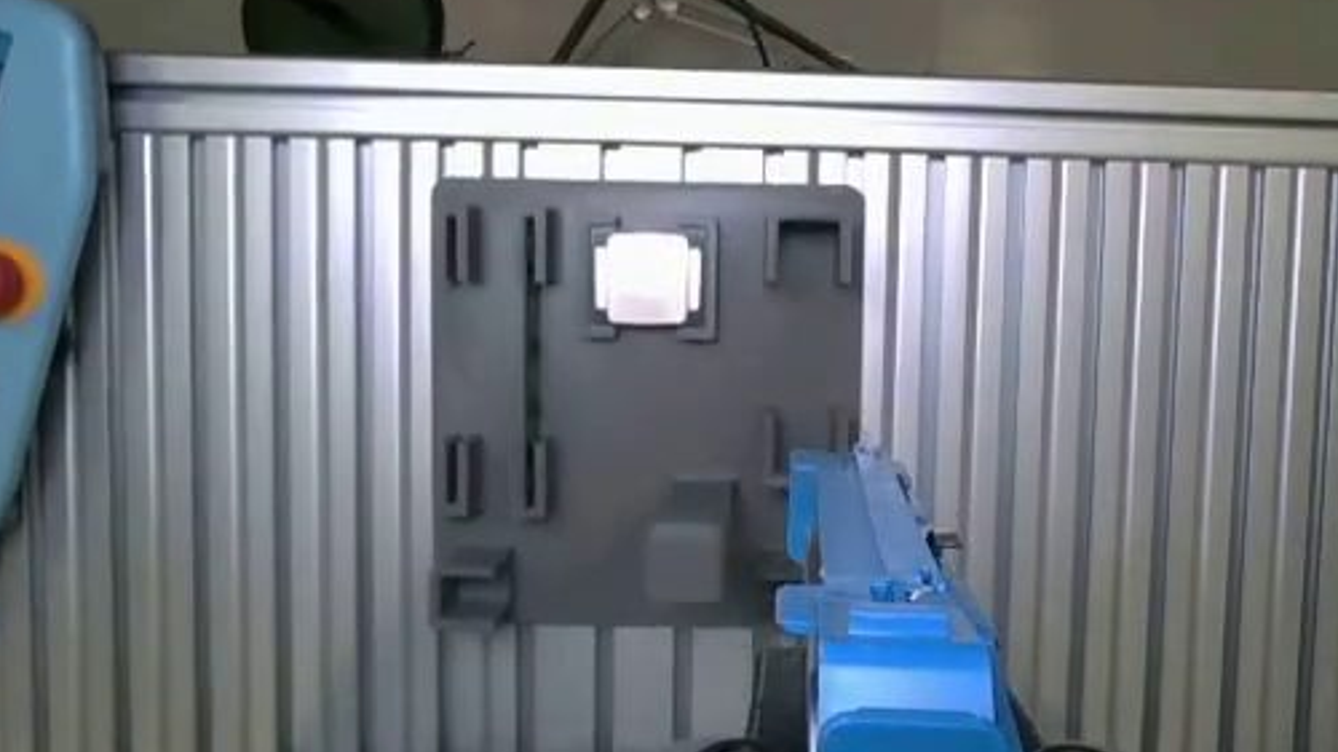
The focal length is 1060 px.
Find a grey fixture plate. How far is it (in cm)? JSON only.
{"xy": [624, 453], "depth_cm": 50.7}
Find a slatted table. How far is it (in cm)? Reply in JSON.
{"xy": [1264, 509], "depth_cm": 52.8}
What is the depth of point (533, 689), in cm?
51.7
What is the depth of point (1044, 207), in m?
0.522
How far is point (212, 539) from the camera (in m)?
0.507
